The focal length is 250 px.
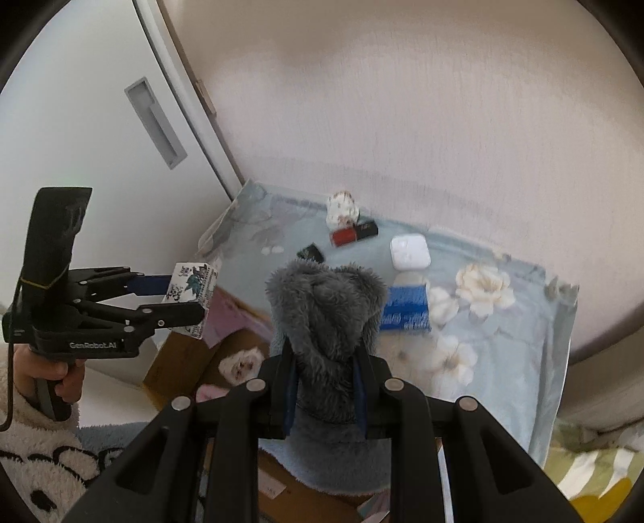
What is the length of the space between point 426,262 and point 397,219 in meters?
0.09

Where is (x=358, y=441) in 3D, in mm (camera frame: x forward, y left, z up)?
(99, -18, -81)

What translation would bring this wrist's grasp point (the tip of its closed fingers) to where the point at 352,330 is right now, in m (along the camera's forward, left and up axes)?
(-0.019, -0.013, 0.011)

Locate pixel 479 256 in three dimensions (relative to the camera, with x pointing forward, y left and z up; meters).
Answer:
(0.347, -0.258, 0.027)

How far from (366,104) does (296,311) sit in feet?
0.94

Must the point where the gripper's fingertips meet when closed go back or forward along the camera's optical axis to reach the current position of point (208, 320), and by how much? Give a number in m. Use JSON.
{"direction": "forward", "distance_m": 0.181}

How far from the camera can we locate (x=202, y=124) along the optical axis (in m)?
0.39

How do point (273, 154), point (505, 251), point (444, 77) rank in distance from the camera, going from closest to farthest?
point (444, 77), point (505, 251), point (273, 154)

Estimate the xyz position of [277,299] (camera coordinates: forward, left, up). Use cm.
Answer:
(11.4, 2.1, -1.2)

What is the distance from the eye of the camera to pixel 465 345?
0.29 m

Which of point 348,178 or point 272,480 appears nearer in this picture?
point 272,480

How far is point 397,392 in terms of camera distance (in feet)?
0.23

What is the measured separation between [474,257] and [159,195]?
57.8 centimetres

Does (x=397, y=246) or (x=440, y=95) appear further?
(x=397, y=246)

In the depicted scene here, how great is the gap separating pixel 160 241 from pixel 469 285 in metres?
0.56

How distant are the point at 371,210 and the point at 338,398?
1.198 feet

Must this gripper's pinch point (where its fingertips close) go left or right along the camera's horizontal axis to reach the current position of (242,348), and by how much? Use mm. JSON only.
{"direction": "left", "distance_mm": 119}

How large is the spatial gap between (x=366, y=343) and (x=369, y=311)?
0.052 feet

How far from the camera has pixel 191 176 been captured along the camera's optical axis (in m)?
0.43

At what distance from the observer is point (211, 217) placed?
50.4 centimetres

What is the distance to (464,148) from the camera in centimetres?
23.6

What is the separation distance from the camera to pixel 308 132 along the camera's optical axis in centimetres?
34.5

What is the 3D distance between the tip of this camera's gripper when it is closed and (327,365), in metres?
0.02

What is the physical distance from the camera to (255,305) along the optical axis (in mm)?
393

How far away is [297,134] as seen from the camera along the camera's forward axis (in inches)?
14.10

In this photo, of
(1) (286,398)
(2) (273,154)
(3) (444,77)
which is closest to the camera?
(1) (286,398)
